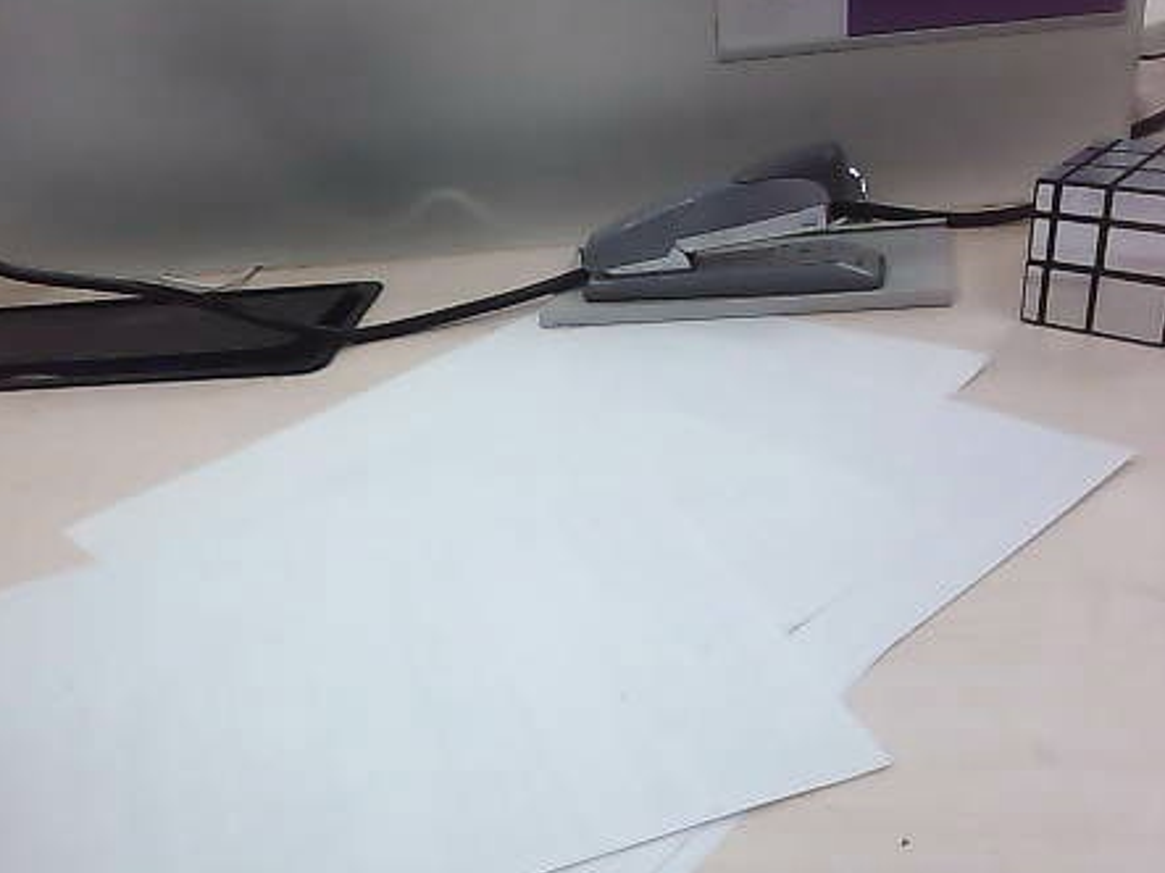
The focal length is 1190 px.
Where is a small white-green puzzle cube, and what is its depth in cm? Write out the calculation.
Pixel: (1134, 219)
Edge pixels: (1122, 337), (1146, 144)
Apparent size = √((1146 - 1122)² + (337 - 144)²) = 194 px
Real size ≈ 7.4 cm
Distance = focal length · real size / apparent size = 1190 · 7.4 / 194 = 45.4 cm
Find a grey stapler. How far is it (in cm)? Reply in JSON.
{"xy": [732, 240], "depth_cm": 54.0}
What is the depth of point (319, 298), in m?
0.633
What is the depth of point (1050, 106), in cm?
56.6
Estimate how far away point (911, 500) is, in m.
0.390
